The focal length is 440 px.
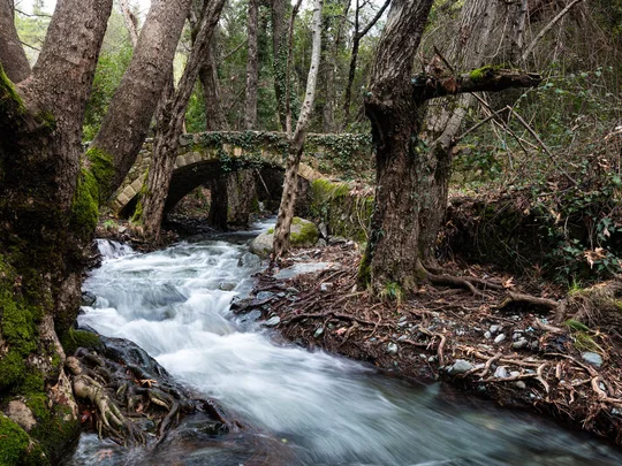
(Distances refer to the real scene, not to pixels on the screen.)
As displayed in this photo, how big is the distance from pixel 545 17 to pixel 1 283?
798 centimetres

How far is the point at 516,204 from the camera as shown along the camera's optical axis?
16.8 ft

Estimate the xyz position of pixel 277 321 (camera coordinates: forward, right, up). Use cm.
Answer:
(528, -41, -106)

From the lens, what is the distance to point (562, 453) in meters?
3.06

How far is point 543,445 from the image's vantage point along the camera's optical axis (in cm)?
317

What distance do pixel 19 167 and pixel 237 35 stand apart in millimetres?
21969

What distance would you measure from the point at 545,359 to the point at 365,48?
66.6 feet

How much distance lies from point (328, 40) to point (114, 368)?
58.8ft

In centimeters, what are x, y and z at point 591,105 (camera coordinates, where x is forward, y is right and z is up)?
(578, 368, 168)

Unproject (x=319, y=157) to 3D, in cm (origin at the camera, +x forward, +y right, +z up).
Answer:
(1235, 24, 213)

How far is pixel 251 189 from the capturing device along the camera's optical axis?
602 inches

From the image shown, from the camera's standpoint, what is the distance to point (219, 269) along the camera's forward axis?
27.6 feet

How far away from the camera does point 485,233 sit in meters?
5.53

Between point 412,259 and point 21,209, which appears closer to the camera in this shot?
point 21,209

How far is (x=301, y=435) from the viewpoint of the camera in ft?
11.2

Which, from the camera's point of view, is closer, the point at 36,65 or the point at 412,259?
the point at 36,65

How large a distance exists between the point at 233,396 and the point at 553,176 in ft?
14.1

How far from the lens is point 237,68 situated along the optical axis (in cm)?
2215

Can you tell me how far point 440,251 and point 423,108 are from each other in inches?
76.6

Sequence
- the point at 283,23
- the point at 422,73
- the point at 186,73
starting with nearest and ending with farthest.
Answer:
the point at 422,73 → the point at 186,73 → the point at 283,23

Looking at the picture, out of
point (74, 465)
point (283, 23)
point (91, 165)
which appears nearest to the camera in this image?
point (74, 465)

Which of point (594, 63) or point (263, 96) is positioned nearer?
point (594, 63)

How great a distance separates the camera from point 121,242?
31.5ft
